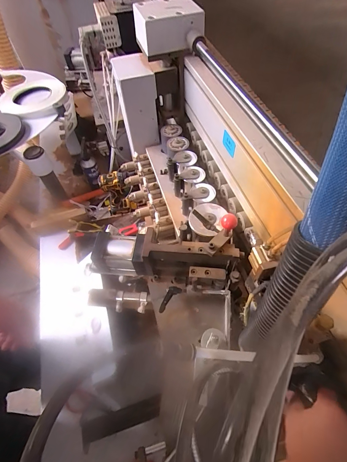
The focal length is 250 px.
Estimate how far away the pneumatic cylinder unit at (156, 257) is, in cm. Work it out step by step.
Opposite edges: (94, 243), (238, 259)
Actual size ≈ 33.0 cm
Size in the image = √((238 - 94)² + (259 - 243)²) = 145 px
Distance from the camera = focal length · actual size / size in the image = 250 · 33.0 / 145 = 56.9 cm
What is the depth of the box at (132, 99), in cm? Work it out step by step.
Opposite edges: (121, 56), (143, 153)
Actual size ≈ 33.5 cm
Size in the image = √((143 - 121)² + (153 - 56)²) = 99 px
Distance from the camera = focal length · actual size / size in the image = 250 · 33.5 / 99 = 84.6 cm
